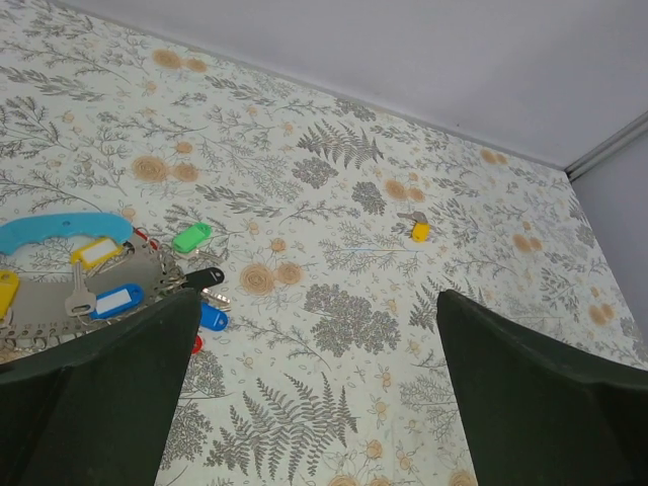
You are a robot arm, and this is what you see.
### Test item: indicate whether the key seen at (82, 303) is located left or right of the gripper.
left

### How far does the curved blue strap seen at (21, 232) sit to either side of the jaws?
left 0.280 metres

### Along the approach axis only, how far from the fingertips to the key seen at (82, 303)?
approx. 0.108 metres

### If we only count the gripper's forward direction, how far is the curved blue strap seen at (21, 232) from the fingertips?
approx. 0.163 metres

